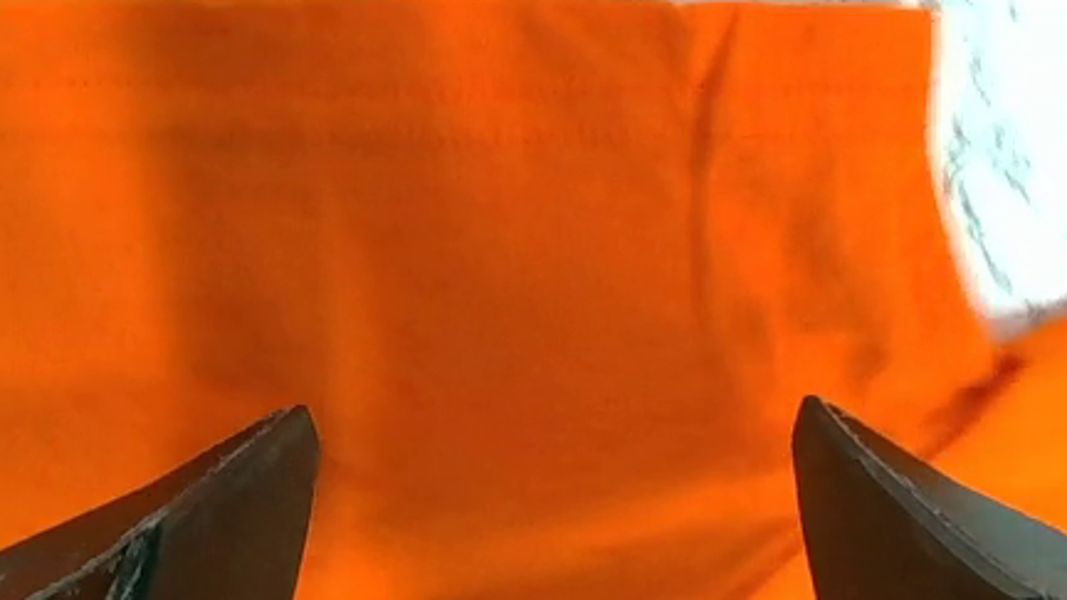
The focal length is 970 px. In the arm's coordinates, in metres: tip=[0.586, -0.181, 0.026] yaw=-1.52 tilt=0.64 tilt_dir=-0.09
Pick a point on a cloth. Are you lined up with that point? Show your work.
Cloth: at (554, 248)
Spot straight below the gripper: (544, 406)
Gap right in the picture ~ 0.001 m
Gap up in the picture ~ 0.026 m
Picture right, in the arm's axes = (cos(yaw), sin(yaw)) = (cos(-1.52), sin(-1.52)) = (0.051, -0.999)
Picture up, in the arm's axes = (-sin(yaw), cos(yaw)) = (0.999, 0.051)
Move = gap right * picture right + gap up * picture up = 0.001 * (0.051, -0.999) + 0.026 * (0.999, 0.051) = (0.026, 0.000) m
Target = tip + move = (0.586, -0.181) + (0.026, 0.000) = (0.612, -0.181) m
Length of the move = sqrt(0.026**2 + 0.000**2) = 0.026 m
Lined up (within 0.02 m)? 0.026 >= 0.02, so no
